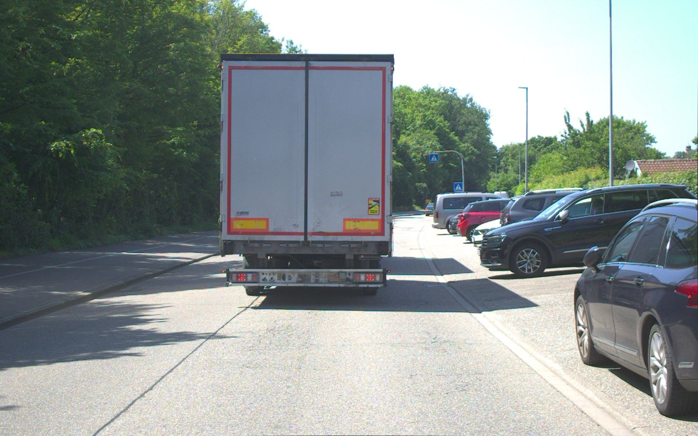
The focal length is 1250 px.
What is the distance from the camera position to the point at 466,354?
12.9m

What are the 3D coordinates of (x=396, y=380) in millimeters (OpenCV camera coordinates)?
(432, 1446, 10842)

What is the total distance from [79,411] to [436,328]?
23.2 ft

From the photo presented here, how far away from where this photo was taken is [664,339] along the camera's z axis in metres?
8.86

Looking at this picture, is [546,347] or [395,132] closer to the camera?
[546,347]

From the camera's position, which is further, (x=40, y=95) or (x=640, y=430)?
(x=40, y=95)

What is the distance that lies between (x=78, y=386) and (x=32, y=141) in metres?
28.9

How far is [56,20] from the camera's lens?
3313cm

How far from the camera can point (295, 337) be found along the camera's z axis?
47.2ft

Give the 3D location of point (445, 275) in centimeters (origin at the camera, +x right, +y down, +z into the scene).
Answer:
(214, 134, 2690)

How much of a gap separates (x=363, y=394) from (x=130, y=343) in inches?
192

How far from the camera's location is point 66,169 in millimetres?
38757

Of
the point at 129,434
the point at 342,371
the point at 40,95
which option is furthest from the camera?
the point at 40,95

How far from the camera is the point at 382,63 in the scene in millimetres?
17944

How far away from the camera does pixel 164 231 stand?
50.6m

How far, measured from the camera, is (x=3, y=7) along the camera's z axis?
25.6m

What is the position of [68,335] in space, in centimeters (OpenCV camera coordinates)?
(-349, 152, 1563)

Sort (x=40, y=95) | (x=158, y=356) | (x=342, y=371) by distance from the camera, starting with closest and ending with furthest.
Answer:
(x=342, y=371)
(x=158, y=356)
(x=40, y=95)

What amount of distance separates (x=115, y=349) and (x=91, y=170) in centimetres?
2603

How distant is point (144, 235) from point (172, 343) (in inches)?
1322

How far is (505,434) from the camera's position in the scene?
8.35 m

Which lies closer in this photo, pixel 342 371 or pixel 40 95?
pixel 342 371

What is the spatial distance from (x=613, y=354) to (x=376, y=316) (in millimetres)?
6591
